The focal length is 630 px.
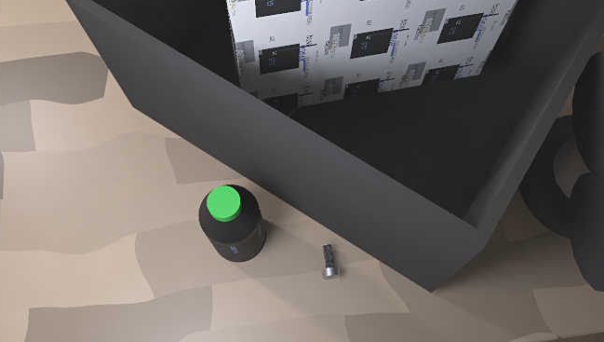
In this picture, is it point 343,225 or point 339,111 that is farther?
point 339,111

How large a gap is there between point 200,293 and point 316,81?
0.253m

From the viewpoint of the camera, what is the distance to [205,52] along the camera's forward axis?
0.764 metres

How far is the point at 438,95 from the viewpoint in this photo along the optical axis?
0.740m

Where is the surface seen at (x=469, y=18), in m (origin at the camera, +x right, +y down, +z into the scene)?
(0.156, -0.142, 0.585)

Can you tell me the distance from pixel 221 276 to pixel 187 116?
174mm

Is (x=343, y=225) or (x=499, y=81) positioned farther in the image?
(x=499, y=81)

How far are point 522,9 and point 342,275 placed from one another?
0.341 metres

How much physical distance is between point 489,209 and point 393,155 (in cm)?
25.1

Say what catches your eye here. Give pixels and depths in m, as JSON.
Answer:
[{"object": "bottle", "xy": [233, 223], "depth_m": 0.582}, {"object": "box", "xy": [367, 12], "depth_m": 0.542}, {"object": "bolt", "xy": [329, 264], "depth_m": 0.666}]

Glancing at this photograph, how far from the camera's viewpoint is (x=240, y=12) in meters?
0.505

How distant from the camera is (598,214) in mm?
539

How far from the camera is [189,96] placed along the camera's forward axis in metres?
0.570

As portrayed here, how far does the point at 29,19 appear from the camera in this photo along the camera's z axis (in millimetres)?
787

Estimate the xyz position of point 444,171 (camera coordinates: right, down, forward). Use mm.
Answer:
(160, 1, 709)

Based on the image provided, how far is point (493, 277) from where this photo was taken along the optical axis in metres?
0.672

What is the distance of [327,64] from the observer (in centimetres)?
60.6
